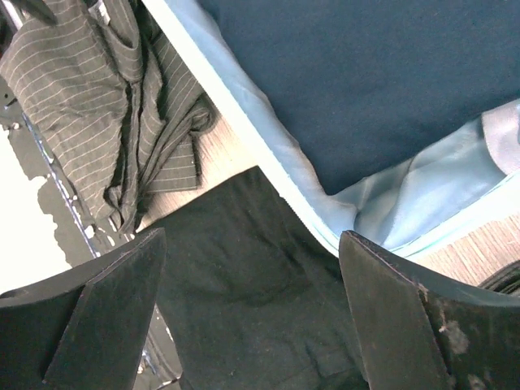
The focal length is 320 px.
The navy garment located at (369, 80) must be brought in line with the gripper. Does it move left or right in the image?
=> left
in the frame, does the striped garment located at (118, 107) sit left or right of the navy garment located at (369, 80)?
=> left
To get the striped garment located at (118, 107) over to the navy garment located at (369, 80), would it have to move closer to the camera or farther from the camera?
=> closer
